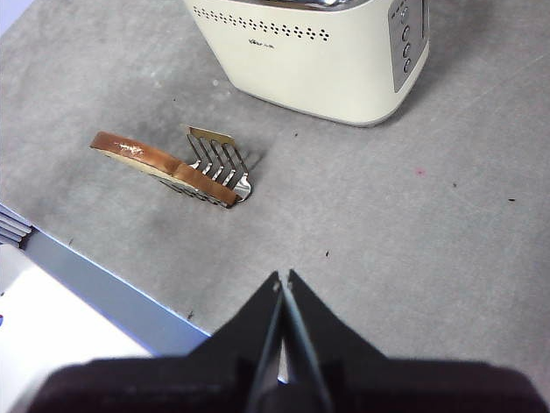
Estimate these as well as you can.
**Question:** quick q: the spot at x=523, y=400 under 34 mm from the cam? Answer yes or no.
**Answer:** no

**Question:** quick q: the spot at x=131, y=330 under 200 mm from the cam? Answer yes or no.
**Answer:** no

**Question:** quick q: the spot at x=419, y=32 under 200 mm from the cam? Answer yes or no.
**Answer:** no

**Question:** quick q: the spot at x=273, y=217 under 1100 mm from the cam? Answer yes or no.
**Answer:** yes

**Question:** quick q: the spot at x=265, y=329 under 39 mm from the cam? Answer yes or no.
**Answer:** no

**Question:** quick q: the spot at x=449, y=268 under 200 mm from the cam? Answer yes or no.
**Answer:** no

